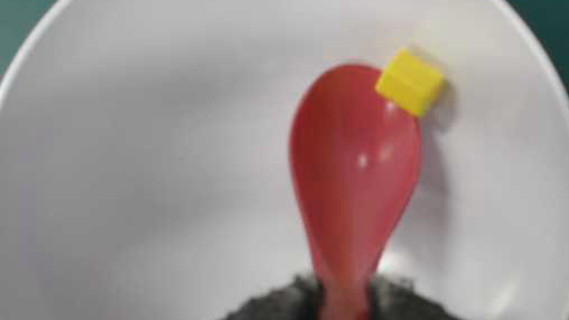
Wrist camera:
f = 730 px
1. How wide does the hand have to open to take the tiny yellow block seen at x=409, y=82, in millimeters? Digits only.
16
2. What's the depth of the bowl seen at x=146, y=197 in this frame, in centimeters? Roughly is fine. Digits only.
22
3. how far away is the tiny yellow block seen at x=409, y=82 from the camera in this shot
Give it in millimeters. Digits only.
195
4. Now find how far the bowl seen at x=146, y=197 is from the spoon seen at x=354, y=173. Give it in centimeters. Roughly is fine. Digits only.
7
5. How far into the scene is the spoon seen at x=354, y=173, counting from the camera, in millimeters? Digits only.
185
